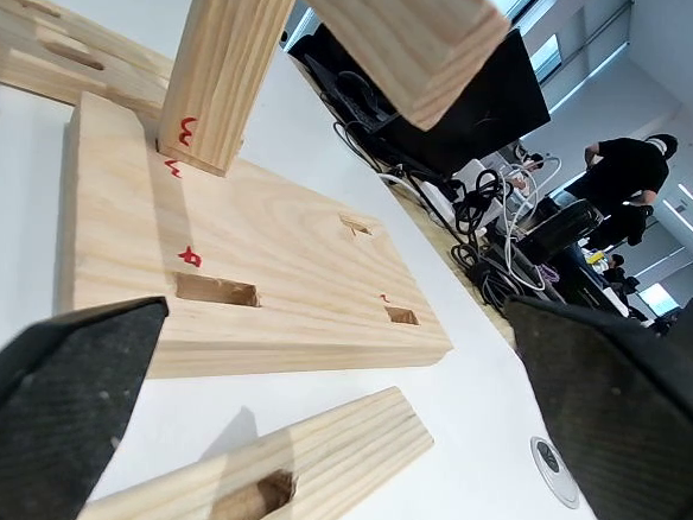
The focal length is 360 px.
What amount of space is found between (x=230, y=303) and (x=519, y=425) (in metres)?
0.276

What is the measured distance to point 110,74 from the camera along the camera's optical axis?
218 millimetres

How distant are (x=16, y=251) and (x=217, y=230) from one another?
0.076m

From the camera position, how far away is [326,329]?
0.597 ft

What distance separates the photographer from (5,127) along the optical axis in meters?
0.165

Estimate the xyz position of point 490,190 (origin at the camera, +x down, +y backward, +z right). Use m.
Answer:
(-0.123, -0.664, 0.257)

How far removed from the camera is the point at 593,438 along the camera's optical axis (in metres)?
0.063

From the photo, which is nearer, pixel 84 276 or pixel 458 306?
pixel 84 276

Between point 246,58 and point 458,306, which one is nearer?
point 246,58

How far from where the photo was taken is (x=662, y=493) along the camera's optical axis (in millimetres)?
50

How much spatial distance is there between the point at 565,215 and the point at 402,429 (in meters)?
0.976

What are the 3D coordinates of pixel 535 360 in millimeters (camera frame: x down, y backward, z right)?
(23, -83, 43)

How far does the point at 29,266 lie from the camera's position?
13.1 centimetres

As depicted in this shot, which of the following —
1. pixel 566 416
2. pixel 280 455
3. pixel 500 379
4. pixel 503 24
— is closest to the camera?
pixel 566 416

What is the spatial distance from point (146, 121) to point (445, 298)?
30.8 centimetres

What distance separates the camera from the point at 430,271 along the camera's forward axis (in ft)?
1.351

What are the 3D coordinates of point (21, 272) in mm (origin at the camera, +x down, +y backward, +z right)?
(5, -128, -118)

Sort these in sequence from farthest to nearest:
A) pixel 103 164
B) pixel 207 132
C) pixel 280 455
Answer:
pixel 207 132
pixel 103 164
pixel 280 455

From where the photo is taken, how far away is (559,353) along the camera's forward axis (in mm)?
74

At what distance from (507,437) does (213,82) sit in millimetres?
316

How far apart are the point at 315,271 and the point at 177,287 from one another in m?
0.086

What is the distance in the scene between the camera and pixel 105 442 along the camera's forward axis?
6.6 cm

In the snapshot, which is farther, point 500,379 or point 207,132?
point 500,379
